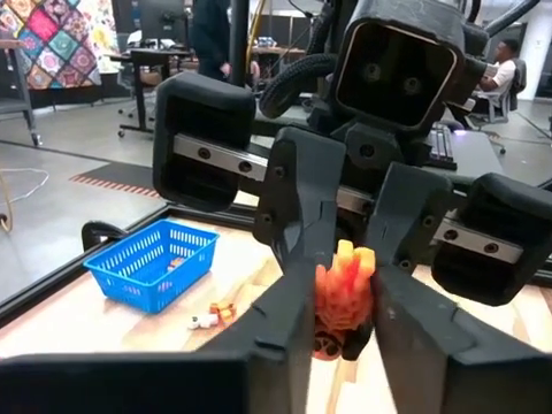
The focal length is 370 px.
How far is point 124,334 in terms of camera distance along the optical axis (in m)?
0.46

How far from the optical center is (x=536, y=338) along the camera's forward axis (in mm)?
450

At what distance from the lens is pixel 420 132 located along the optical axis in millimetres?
166

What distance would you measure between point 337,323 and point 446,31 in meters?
0.12

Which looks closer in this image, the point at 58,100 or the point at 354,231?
the point at 354,231

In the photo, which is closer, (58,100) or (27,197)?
(27,197)

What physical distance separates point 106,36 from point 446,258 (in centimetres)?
623.7

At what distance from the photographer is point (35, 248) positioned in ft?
7.37

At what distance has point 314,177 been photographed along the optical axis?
146 millimetres

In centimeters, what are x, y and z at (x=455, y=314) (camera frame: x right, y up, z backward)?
(3.5, -2.1, -6.8)

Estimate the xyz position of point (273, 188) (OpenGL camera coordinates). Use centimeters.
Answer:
(-0.1, 0.8, -15.8)

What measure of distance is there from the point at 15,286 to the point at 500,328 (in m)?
2.15

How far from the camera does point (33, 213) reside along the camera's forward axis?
8.726 feet

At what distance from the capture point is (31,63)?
4.86 meters

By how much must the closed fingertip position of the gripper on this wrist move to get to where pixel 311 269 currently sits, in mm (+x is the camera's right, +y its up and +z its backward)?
(-11, 4, 11)

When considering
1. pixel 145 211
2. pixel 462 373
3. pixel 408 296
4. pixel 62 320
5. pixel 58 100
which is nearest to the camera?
pixel 462 373

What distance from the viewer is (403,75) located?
6.02 inches

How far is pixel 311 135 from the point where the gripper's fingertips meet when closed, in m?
0.07

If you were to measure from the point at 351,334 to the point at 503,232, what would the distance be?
108mm

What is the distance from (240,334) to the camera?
0.211 ft

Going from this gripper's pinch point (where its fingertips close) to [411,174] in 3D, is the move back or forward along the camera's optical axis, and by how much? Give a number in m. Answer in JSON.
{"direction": "forward", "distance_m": 0.037}

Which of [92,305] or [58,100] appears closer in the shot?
[92,305]

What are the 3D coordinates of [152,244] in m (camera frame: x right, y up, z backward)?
(-0.192, -0.059, -0.601)

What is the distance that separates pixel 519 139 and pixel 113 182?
4.53m

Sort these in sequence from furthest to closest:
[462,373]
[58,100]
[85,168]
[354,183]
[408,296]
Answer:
1. [58,100]
2. [85,168]
3. [354,183]
4. [408,296]
5. [462,373]

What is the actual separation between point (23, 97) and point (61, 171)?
1319 mm

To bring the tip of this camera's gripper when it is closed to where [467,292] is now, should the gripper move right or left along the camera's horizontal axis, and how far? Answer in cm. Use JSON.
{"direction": "right", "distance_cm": 7.4}
